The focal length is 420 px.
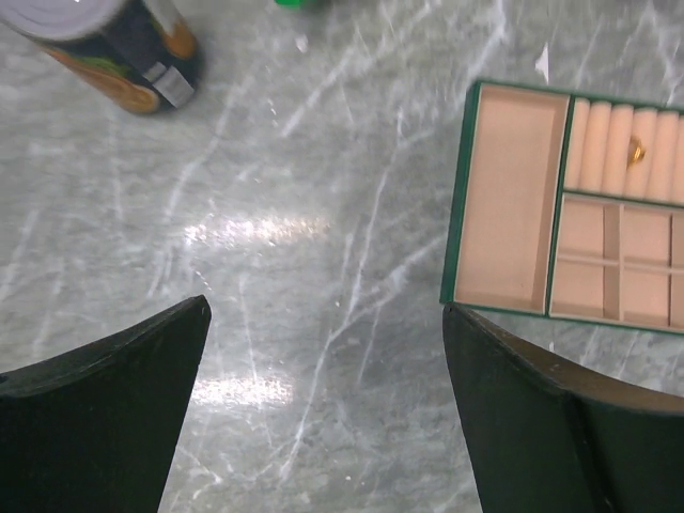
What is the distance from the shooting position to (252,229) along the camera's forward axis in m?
0.300

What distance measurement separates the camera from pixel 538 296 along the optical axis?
0.288 metres

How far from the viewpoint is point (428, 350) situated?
301 millimetres

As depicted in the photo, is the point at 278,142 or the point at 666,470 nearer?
the point at 666,470

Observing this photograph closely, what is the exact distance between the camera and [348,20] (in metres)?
0.302

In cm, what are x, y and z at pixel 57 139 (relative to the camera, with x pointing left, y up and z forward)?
(20.4, 8.6, 29.8)

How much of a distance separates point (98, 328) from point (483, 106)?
0.317m

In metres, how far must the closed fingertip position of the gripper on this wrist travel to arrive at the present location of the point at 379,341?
0.161

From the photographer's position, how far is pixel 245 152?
0.300 meters

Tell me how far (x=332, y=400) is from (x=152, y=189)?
0.199 metres

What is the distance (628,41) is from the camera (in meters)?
0.305

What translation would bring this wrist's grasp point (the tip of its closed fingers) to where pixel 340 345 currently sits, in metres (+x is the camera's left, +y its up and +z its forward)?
(-0.006, -0.044, 0.151)

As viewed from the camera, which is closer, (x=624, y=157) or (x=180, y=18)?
(x=180, y=18)

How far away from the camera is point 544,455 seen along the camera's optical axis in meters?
0.075

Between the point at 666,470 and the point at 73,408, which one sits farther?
the point at 73,408

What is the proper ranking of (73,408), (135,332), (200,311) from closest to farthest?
(73,408) < (135,332) < (200,311)

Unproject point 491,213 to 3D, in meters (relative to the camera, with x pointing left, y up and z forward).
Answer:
(-0.107, 0.033, 0.298)

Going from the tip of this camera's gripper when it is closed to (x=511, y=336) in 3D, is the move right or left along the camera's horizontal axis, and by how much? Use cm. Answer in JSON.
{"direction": "right", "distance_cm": 5.0}

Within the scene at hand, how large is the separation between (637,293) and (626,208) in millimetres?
61

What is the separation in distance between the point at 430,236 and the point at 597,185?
11.8 cm

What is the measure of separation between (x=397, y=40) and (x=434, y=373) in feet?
0.798

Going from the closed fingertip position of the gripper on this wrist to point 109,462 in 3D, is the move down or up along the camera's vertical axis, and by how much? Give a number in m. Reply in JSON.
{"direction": "down", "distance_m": 0.026}

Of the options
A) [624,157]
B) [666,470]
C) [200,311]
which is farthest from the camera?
[624,157]

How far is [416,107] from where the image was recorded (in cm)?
30.2

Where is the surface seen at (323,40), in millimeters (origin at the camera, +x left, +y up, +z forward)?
(13, 159, 301)

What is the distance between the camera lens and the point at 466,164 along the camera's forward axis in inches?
11.24

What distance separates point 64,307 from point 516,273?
32.5 centimetres
